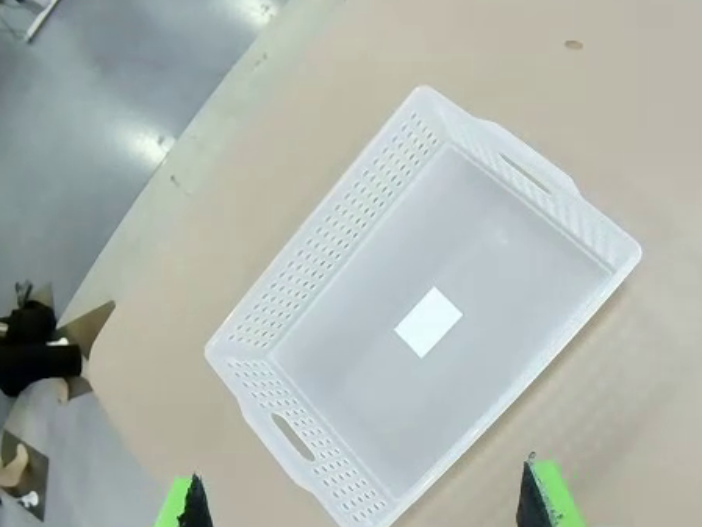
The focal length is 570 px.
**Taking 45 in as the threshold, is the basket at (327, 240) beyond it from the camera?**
nope

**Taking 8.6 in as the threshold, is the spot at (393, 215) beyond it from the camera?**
yep

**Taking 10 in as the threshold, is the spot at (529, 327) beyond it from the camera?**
yep

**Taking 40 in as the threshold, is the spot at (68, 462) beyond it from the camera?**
yep

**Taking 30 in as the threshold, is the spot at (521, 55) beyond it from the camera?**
nope

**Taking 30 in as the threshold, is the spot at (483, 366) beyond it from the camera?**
nope

